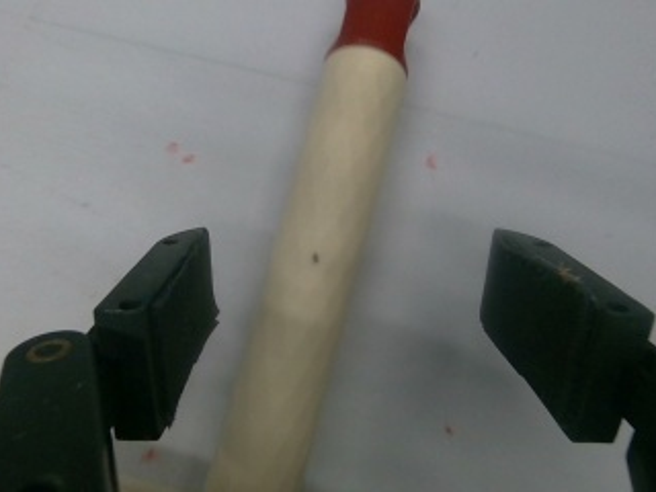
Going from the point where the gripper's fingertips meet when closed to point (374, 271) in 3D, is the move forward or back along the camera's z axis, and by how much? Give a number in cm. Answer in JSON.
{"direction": "forward", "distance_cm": 1.9}

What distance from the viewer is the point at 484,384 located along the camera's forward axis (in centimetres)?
12.3

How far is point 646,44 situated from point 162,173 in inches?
6.76

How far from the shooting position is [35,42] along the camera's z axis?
6.08 inches

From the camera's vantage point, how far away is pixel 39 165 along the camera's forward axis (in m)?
0.140

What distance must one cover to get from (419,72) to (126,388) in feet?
0.438

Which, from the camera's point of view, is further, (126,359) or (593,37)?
(593,37)

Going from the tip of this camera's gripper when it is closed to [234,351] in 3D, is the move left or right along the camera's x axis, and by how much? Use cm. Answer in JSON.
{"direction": "left", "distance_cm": 3.1}

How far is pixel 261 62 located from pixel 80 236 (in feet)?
0.271

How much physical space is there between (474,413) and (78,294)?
0.116 meters

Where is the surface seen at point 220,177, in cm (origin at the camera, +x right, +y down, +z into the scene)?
(-3.4, -2.2, 14.0)

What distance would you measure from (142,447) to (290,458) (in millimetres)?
43

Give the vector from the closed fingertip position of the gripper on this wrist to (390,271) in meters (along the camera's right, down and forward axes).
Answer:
(0.013, 0.001, 0.019)

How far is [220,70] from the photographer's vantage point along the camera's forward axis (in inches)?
5.98

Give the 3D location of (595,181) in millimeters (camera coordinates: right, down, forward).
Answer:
(84, -20, 142)

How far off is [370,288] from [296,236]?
0.032 meters

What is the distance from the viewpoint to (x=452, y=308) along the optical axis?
0.423ft

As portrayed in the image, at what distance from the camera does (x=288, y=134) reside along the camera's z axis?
0.475 feet

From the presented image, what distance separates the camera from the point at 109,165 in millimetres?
140

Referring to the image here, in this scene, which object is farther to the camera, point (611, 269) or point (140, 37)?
point (140, 37)

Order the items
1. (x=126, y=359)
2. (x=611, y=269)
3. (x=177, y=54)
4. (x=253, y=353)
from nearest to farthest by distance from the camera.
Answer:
(x=126, y=359) → (x=253, y=353) → (x=611, y=269) → (x=177, y=54)

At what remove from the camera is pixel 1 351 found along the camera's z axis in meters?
0.122

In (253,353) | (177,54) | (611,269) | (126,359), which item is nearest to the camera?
(126,359)

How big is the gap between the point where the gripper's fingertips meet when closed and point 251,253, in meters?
0.035

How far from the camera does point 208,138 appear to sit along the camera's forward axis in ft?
0.472

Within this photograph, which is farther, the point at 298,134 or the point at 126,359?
the point at 298,134

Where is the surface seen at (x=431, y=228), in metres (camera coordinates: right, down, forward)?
(0.031, -0.005, 0.136)
